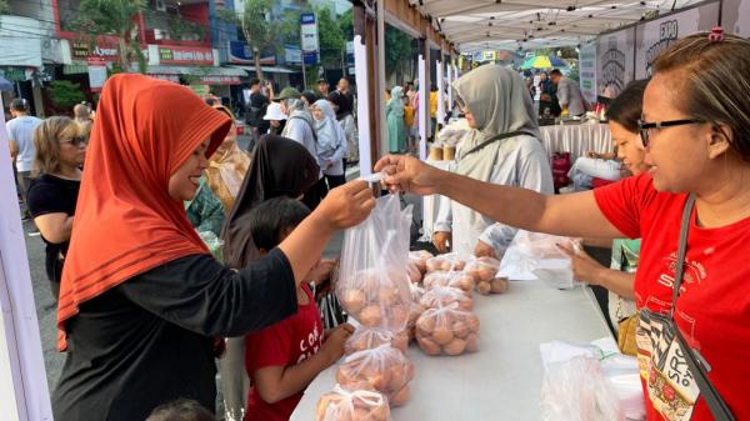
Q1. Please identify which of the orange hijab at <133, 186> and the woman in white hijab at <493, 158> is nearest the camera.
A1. The orange hijab

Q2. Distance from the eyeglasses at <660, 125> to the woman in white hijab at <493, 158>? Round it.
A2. 1.1 meters

